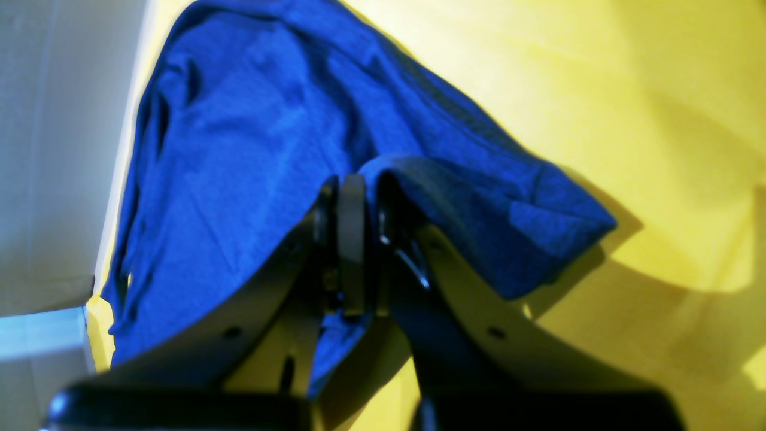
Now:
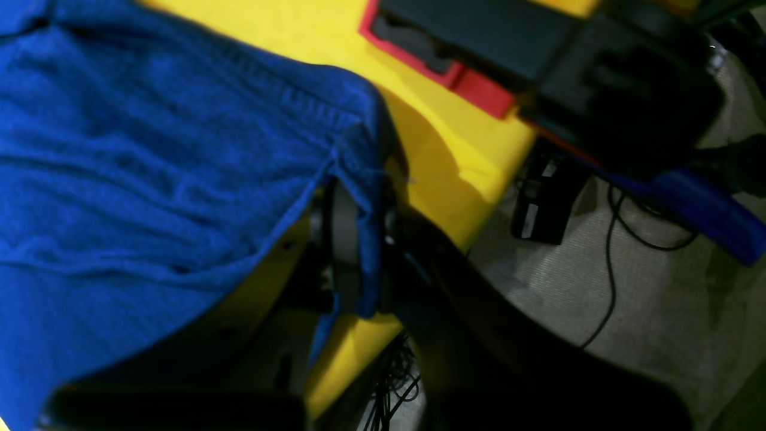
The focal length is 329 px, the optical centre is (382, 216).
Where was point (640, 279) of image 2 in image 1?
out of view
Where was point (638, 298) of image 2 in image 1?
out of view
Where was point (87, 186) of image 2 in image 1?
out of view
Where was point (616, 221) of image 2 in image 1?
out of view
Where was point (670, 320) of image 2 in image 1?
out of view
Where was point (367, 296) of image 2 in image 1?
moved
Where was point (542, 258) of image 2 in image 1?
out of view
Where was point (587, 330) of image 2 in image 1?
out of view
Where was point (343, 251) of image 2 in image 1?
moved
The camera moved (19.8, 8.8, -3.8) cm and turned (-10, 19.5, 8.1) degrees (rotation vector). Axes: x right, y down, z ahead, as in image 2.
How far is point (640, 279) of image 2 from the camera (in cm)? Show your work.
Same point in image 1: out of view, so can't triangulate
Depth by eye ≈ 68.0 cm
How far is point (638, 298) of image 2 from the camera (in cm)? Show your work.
Same point in image 1: out of view, so can't triangulate
Depth by eye ≈ 68.8 cm
